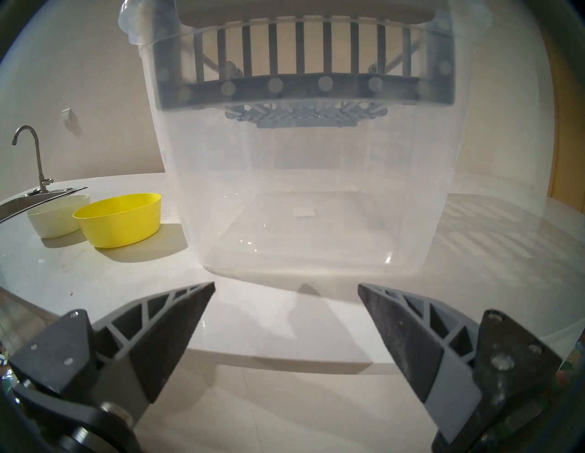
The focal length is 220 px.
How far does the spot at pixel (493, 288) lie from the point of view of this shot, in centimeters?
Roughly 17.3 cm from the viewpoint.
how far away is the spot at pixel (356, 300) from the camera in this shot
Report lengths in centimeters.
17.2 cm or so.
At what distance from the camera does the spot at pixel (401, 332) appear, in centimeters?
I'd estimate 7.6 cm.
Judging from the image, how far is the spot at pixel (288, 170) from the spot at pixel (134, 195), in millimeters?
Just about 293 mm.
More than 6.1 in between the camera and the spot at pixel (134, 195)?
Yep
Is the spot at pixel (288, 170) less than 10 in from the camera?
Yep
